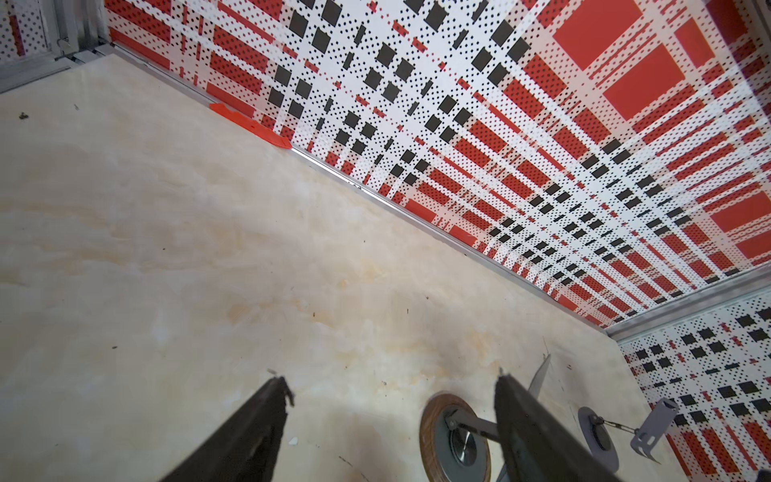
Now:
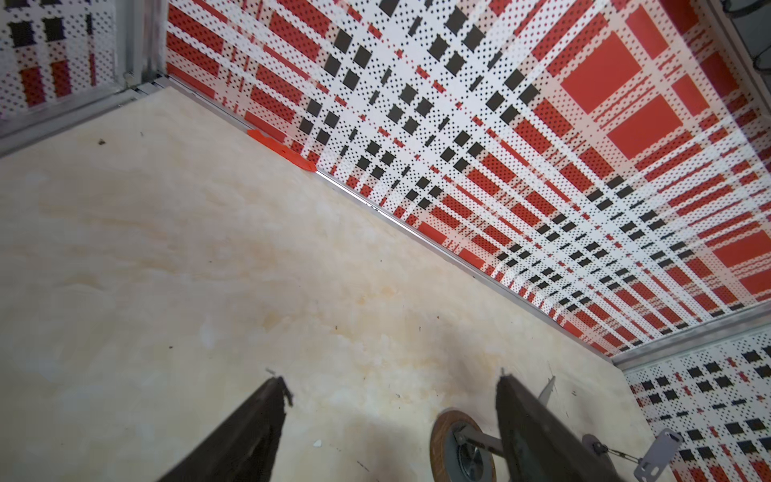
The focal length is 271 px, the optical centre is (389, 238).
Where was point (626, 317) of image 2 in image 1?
[621, 288]
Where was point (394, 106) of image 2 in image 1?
[371, 70]
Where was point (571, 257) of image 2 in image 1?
[565, 229]
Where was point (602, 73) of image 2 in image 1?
[599, 21]
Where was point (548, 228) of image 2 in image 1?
[542, 199]
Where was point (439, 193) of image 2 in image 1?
[425, 167]
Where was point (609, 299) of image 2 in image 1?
[604, 271]
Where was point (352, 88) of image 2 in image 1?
[323, 51]
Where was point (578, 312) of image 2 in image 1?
[572, 285]
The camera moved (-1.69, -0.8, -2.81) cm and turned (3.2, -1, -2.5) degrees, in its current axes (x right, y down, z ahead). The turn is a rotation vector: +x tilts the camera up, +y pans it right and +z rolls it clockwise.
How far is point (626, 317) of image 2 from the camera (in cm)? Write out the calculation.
In image 1: (621, 288)
Lens distortion: small
With the camera's turn undone = (621, 288) rotated by (-3.2, 1, 2.5) degrees = (630, 315)
Parallax in x = 630 - 626 = 4 px, too small to triangulate
Depth: about 67.1 cm
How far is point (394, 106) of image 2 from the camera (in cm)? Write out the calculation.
In image 1: (371, 70)
Lens distortion: small, but non-square pixels can throw off triangulation
Depth: about 41.9 cm
